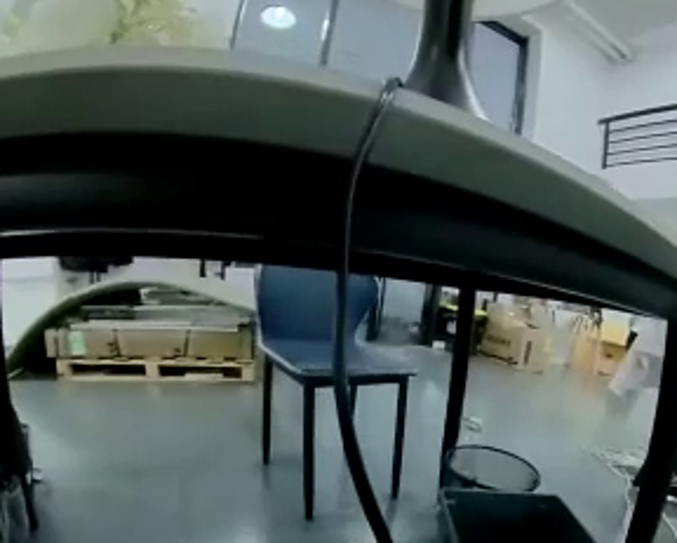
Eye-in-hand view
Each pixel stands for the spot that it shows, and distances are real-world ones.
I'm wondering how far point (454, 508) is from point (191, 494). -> It's about 0.769 m.
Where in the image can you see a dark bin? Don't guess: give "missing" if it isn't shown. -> (518, 532)
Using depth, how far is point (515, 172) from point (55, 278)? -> They're about 3.179 m apart.
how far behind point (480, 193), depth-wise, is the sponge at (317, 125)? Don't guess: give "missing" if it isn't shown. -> missing
